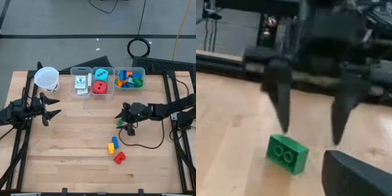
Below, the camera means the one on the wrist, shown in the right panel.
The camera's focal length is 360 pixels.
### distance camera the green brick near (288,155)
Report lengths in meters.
0.482

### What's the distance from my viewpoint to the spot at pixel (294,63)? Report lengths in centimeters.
44.8

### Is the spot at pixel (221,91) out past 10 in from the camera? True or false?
True.

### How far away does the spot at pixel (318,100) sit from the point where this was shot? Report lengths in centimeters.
75.1

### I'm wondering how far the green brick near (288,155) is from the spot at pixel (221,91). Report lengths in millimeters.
263

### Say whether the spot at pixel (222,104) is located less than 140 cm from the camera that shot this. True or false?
True.

